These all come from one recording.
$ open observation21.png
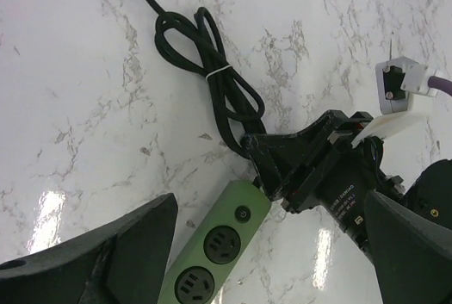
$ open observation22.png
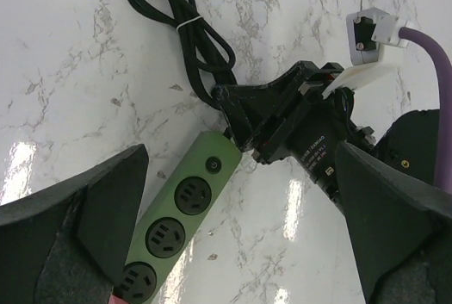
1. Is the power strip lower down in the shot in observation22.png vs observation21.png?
no
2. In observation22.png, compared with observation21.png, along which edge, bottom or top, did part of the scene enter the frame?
bottom
